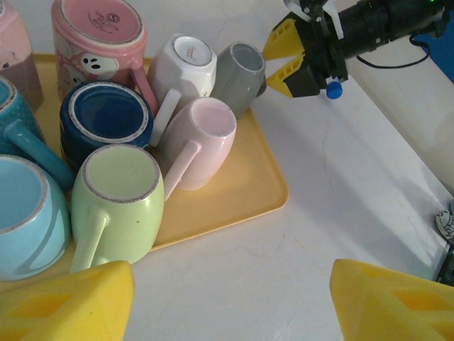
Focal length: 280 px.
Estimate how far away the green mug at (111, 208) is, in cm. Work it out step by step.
Physical span ≈ 7.2 cm
Edge pixels: (71, 208), (163, 209)
Apparent span = sqrt((163 - 71)^2 + (209 - 208)^2) = 92 px
Distance = focal length * physical span / apparent span = 280 * 7.2 / 92 = 21.9 cm
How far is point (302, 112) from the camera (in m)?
0.528
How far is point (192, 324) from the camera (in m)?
0.290
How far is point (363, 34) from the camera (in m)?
0.326
